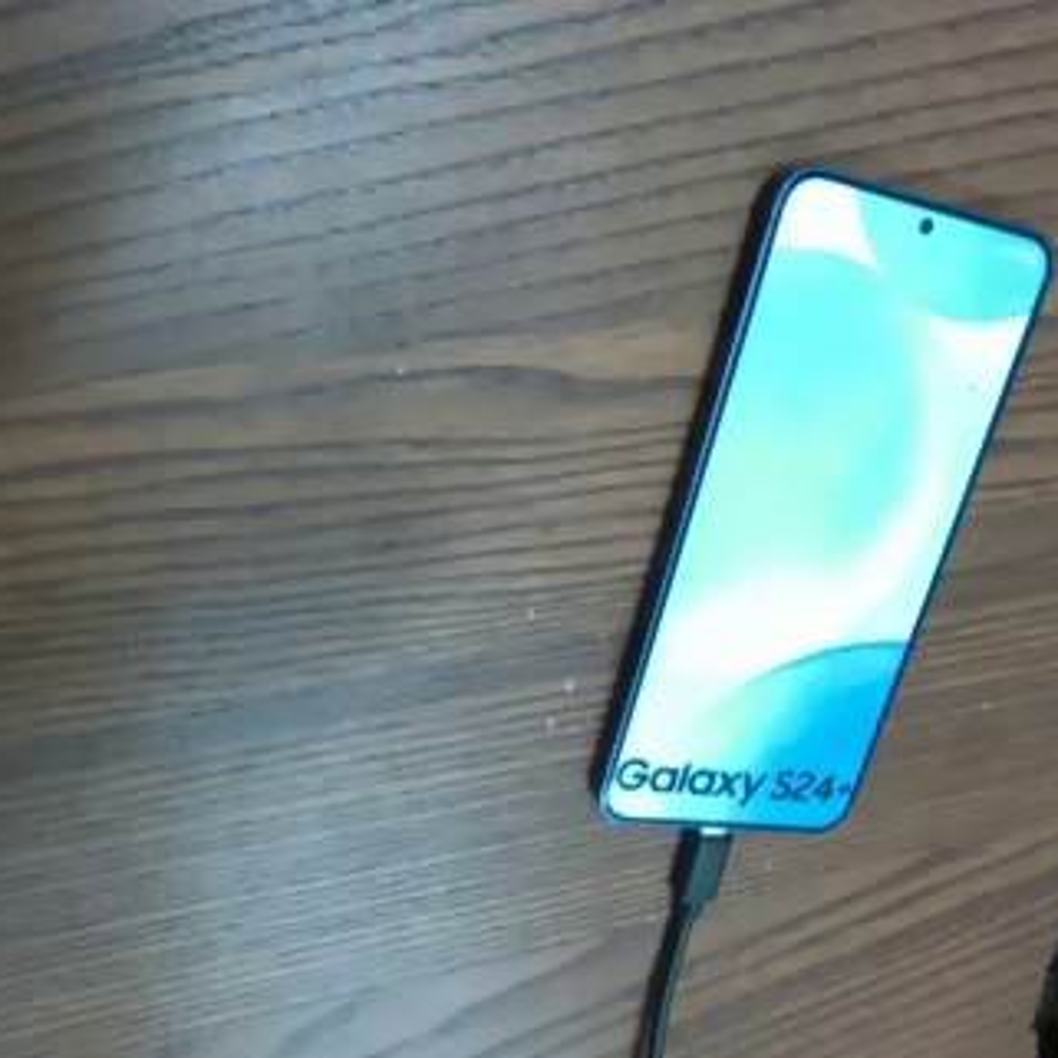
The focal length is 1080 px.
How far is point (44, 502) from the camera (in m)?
0.21
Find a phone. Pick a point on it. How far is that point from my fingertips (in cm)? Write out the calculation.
Where the fingertips would meet: pixel (446, 975), depth ≈ 9.5 cm
Phone: pixel (891, 285), depth ≈ 23.6 cm
Forward = object depth − fingertip depth = 23.6 − 9.5 = 14.1 cm
Right of the fingertips ≈ 9.7 cm
Down from the fingertips ≈ -10.3 cm
Distance = √(forward² + right² + down²) = √(14.1² + 9.7² + (-10.3)²) = 20.0 cm
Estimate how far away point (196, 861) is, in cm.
25.0
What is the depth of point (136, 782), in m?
0.24
